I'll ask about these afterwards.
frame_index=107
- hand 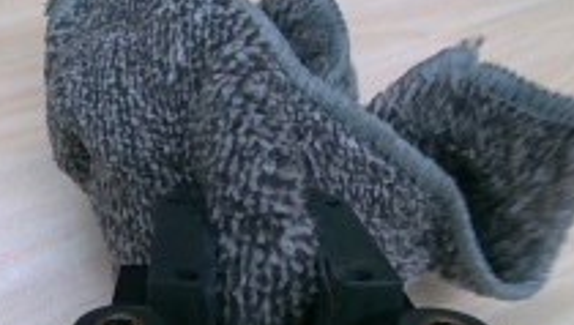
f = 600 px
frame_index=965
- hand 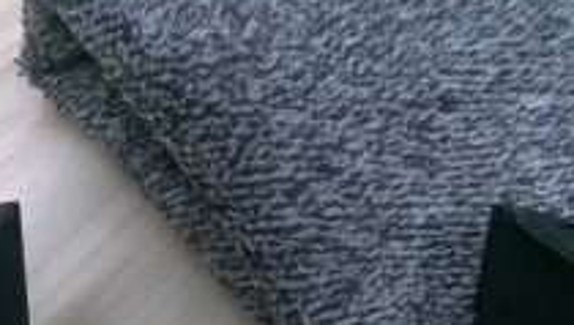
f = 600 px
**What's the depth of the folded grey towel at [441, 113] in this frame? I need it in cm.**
The folded grey towel at [441, 113] sits about 10.8 centimetres away.

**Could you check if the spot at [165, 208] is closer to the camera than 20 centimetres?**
Yes

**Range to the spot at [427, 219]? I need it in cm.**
10.0 centimetres, roughly.

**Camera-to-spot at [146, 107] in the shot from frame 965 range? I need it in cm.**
It's 9.8 centimetres away.

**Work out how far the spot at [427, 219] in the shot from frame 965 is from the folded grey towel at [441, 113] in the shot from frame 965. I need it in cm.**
Approximately 2.0 centimetres.

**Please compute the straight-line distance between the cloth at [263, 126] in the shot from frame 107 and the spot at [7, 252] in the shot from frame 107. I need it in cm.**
I'd say 9.7 centimetres.

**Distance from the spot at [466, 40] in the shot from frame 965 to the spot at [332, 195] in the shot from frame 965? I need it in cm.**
It's about 3.9 centimetres.

